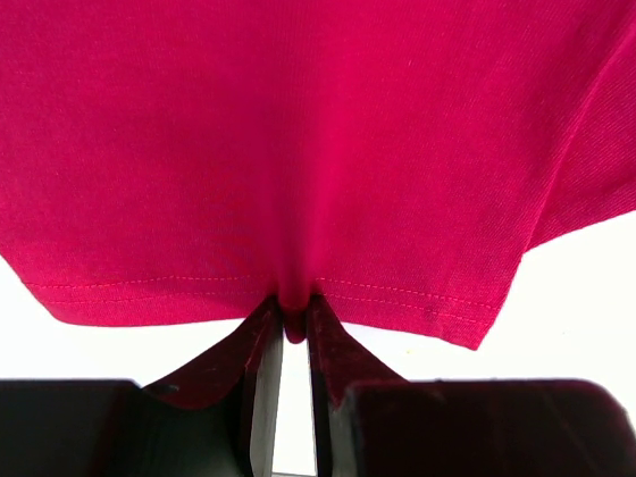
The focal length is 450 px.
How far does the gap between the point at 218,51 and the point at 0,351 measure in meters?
0.15

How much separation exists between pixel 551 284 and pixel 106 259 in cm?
13.8

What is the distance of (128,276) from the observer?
0.438 ft

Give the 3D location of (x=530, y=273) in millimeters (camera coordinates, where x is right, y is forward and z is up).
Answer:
(66, 137, -11)

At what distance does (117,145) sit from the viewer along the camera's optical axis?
108 millimetres

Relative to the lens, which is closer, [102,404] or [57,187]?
[102,404]

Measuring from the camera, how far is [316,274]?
0.13 meters

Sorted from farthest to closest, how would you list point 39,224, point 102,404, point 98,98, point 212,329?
point 212,329 > point 39,224 > point 98,98 > point 102,404

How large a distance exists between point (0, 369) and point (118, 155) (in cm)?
13.3

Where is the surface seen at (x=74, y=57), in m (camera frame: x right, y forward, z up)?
(-0.052, 0.094, 0.038)

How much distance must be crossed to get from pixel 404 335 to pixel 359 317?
0.03 metres

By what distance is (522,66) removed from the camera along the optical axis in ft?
0.30

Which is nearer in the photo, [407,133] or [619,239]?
[407,133]

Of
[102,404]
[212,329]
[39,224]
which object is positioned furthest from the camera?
[212,329]

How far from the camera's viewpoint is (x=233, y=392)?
69 mm

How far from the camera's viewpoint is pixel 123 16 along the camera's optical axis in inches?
3.46

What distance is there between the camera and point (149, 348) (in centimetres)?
16.8

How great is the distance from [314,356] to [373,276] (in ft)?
0.14

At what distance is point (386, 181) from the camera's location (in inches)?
4.40

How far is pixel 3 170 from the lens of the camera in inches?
4.34

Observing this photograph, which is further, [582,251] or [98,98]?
[582,251]

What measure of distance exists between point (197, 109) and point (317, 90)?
28mm

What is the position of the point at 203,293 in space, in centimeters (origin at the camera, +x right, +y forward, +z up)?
(-3.6, 13.9, -1.7)
